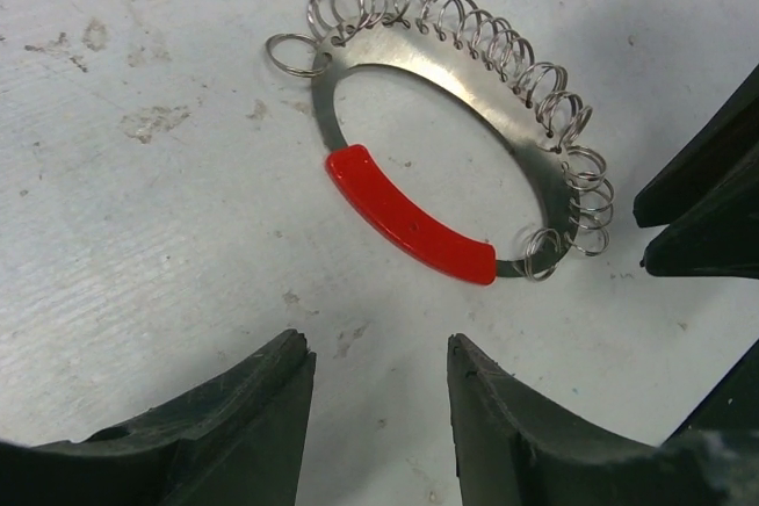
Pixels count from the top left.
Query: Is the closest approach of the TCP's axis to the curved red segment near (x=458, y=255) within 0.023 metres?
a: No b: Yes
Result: a
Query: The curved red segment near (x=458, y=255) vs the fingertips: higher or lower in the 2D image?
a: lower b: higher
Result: b
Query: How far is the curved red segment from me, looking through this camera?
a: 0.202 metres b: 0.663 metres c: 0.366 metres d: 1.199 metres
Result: a
